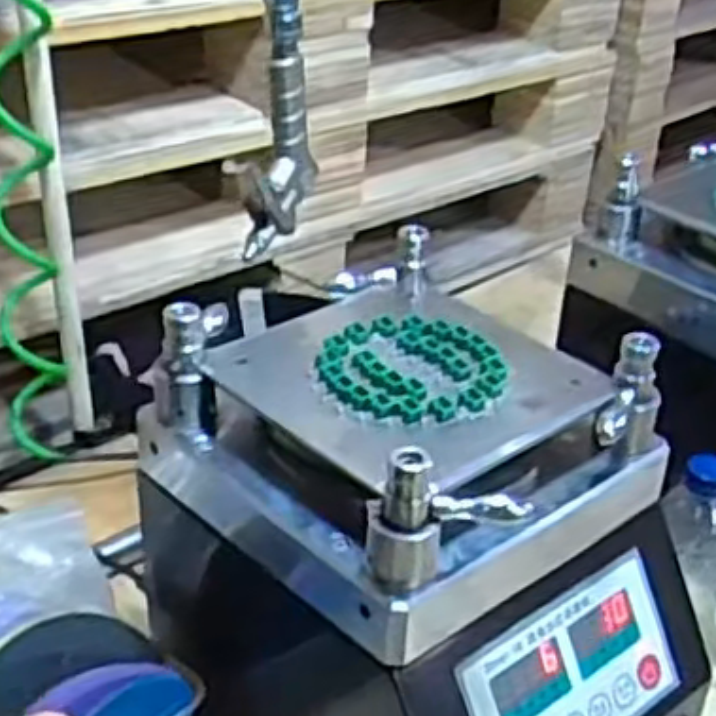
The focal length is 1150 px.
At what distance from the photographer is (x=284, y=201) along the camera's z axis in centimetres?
73.1

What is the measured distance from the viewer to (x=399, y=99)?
1.255 metres

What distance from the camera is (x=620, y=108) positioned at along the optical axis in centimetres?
155.4

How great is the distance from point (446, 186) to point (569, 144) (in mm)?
219

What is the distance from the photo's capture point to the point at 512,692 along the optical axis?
57.8 cm

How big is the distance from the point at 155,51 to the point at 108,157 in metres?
0.277

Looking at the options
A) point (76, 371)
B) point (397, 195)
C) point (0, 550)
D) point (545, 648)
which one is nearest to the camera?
point (545, 648)

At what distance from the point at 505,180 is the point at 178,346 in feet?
2.933

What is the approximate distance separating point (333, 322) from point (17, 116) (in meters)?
0.370

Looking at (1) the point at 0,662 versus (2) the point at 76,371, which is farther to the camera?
(2) the point at 76,371

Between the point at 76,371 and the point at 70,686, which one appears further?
the point at 76,371

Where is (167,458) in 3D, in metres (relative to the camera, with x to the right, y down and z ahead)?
(-0.108, 0.057, 0.649)

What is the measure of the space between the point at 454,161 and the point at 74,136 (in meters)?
0.523

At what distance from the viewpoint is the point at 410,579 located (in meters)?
0.533

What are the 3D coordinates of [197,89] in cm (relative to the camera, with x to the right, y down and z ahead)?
(-16.5, -27.5, 120.8)

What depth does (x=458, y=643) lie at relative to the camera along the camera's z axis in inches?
21.99

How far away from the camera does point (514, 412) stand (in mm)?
606

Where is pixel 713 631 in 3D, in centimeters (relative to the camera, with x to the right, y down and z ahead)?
(26.4, 20.4, 83.3)

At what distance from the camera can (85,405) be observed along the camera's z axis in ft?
3.312

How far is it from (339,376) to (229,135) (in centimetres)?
57.2

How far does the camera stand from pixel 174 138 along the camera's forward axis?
1.098 meters

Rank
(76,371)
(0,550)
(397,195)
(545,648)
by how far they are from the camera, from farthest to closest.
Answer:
(397,195) > (76,371) > (0,550) > (545,648)
